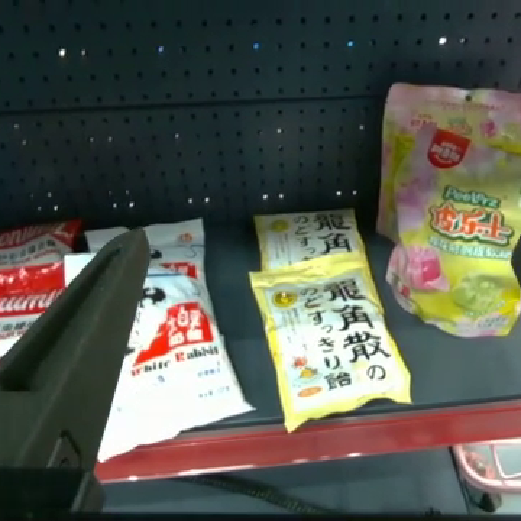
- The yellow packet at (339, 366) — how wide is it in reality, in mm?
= 117
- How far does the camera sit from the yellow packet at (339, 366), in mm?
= 456
